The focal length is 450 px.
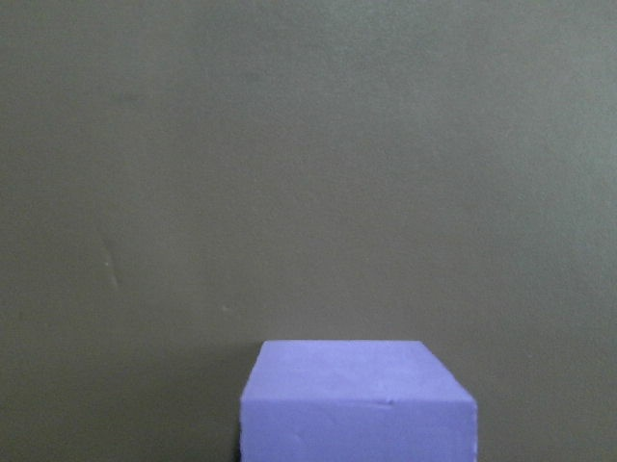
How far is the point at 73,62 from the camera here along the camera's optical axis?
0.177 metres

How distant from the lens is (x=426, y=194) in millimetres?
176

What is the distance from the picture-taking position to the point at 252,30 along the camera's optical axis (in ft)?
0.579

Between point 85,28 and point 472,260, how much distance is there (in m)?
0.179

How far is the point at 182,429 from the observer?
17.7 centimetres

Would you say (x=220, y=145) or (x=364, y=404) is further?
(x=220, y=145)

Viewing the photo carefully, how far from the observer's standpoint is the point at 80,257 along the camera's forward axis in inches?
6.97

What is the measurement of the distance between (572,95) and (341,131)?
9.2cm

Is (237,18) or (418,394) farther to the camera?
(237,18)

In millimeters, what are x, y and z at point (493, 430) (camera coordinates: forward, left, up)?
(175, -72, -79)

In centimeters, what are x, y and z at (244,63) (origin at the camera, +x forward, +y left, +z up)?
(17.6, 2.6, 6.6)

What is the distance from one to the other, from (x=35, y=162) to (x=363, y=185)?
0.430 feet

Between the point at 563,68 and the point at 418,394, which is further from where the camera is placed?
the point at 563,68

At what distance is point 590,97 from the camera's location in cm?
17.5

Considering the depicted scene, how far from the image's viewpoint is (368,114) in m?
0.176

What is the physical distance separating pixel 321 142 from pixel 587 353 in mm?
134

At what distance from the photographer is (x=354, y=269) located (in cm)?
17.6

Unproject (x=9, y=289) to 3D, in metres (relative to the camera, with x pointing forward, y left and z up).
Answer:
(0.177, 0.120, -0.024)

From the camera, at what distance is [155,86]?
0.580 ft

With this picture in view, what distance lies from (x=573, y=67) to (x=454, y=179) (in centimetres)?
6.4

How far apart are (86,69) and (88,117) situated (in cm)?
1.9
